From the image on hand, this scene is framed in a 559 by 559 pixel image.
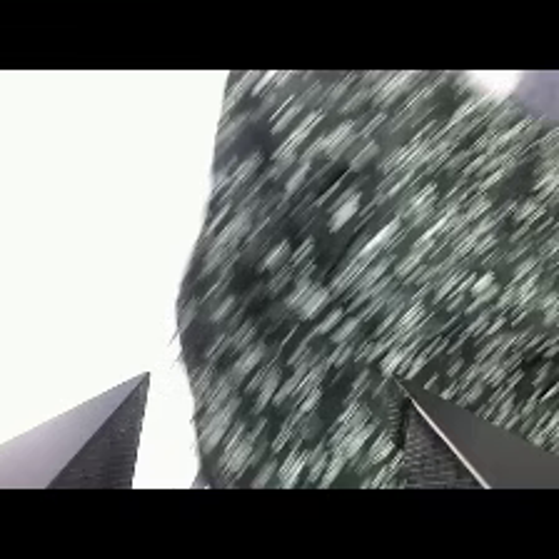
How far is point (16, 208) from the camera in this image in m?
0.308

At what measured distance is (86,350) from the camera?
0.335 metres

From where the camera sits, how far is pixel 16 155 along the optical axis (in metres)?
0.306

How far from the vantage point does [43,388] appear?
0.323 metres
